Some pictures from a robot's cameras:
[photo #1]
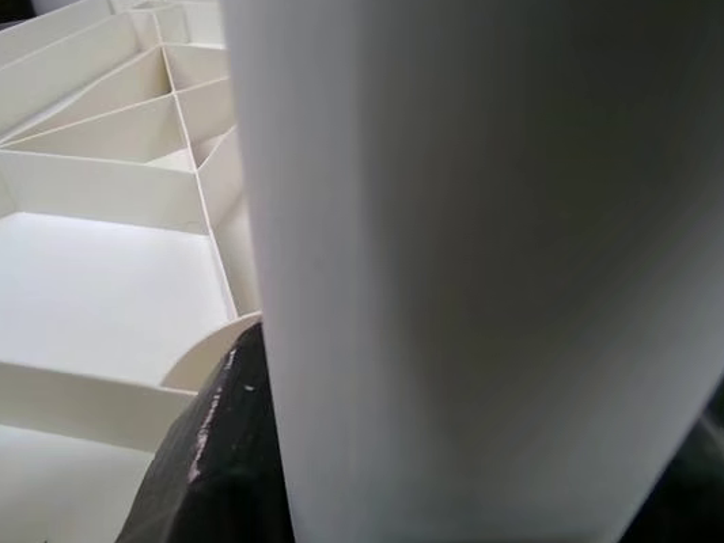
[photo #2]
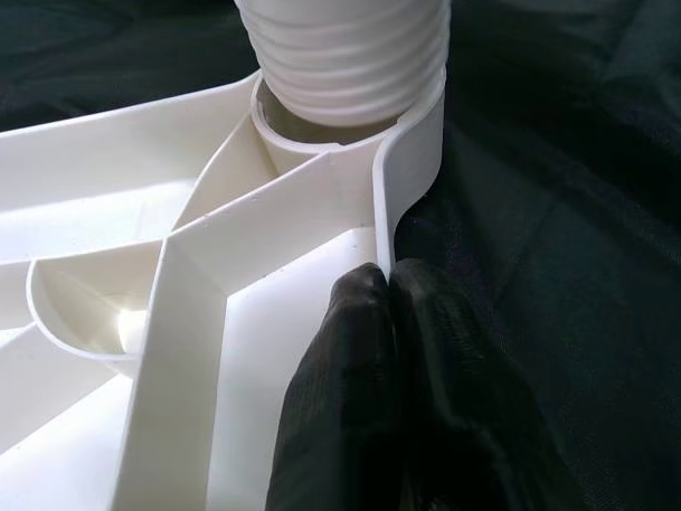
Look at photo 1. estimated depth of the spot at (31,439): 15.7 centimetres
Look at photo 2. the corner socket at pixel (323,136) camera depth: 13.4 centimetres
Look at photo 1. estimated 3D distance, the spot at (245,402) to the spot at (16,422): 13.1 centimetres
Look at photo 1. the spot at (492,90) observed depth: 4.1 centimetres
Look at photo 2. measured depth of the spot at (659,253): 12.2 centimetres
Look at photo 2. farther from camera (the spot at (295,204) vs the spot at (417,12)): The spot at (295,204)
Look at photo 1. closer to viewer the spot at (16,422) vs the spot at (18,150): The spot at (16,422)
